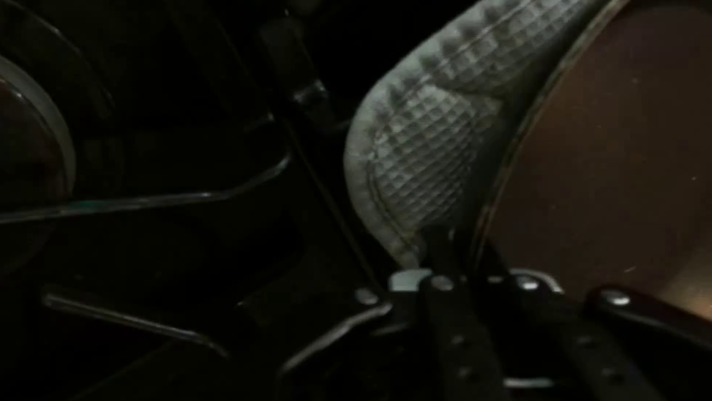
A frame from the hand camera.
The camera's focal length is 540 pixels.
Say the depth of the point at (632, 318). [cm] 11.0 cm
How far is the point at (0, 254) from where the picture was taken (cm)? 19.1 cm
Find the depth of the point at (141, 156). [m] 0.214 m
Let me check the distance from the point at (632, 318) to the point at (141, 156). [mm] 181 mm
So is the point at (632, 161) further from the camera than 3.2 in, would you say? yes
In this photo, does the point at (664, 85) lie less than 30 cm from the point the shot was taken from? yes
